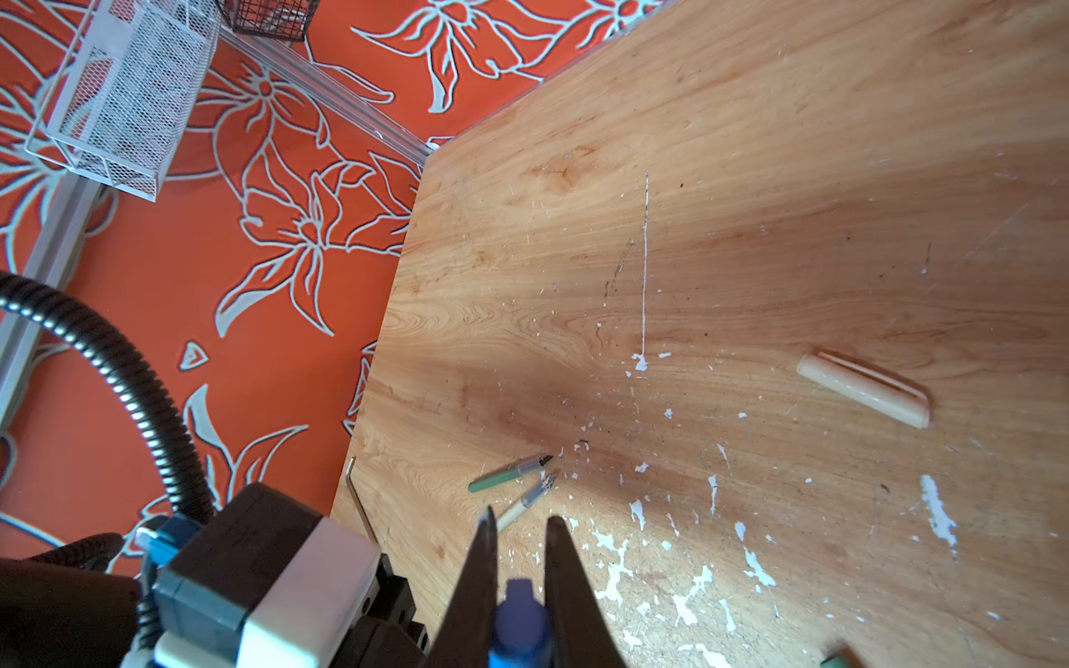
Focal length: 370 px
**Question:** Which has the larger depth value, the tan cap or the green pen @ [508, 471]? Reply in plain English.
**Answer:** Looking at the tan cap and the green pen @ [508, 471], the one further back is the green pen.

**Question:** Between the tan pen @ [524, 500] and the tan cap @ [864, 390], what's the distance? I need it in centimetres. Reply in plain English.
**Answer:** The tan pen @ [524, 500] and the tan cap are 26.4cm apart.

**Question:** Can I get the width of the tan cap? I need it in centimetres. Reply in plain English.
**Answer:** Measured across, the tan cap comes to 2.2cm.

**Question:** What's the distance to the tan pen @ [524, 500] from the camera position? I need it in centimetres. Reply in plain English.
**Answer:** In this image, the depth of the tan pen @ [524, 500] is roughly 34.8cm.

